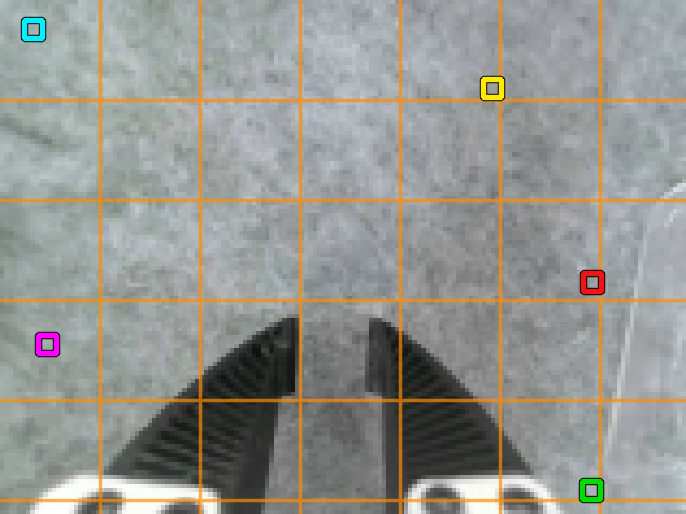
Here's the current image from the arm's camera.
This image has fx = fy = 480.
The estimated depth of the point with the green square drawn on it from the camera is 17 cm.
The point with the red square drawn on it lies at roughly 17 cm from the camera.
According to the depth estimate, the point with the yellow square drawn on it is 17 cm from the camera.
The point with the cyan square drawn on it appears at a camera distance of 14 cm.
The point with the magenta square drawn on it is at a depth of 13 cm.
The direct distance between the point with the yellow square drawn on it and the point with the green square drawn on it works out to 14 cm.
